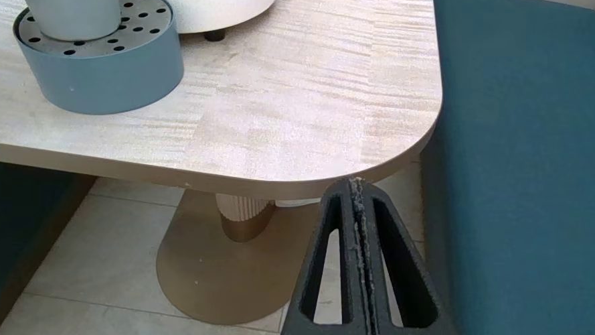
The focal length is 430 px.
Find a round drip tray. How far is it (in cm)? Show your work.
Pixel: (105, 75)
Opposite edges: (32, 69), (177, 37)
Apparent size = sqrt((177 - 32)**2 + (69 - 37)**2) = 148 px
True size ~ 12.0 cm
Distance = focal length * true size / apparent size = 430 * 12.0 / 148 = 34.9 cm
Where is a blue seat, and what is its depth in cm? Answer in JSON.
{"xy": [583, 217], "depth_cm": 64.4}
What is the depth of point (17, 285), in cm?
95.1
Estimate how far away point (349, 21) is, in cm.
52.9
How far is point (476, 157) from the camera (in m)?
0.72
